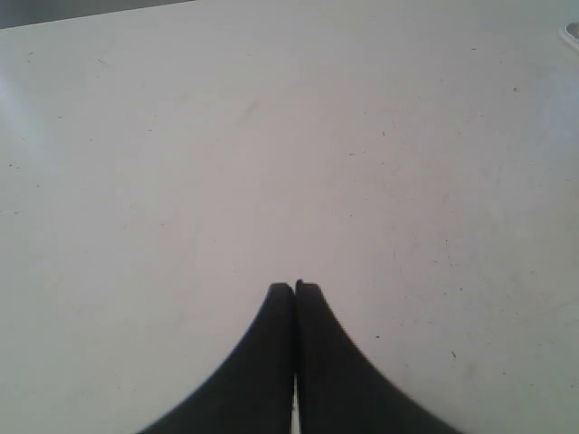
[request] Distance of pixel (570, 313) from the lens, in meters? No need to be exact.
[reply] 0.24 meters
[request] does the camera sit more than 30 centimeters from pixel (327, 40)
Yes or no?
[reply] Yes
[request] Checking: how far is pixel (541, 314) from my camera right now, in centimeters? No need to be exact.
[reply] 24 centimeters
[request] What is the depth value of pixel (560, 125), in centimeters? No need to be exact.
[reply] 36 centimeters
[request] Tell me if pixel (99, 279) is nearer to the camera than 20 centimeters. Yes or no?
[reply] No
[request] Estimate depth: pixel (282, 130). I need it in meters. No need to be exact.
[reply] 0.39 meters
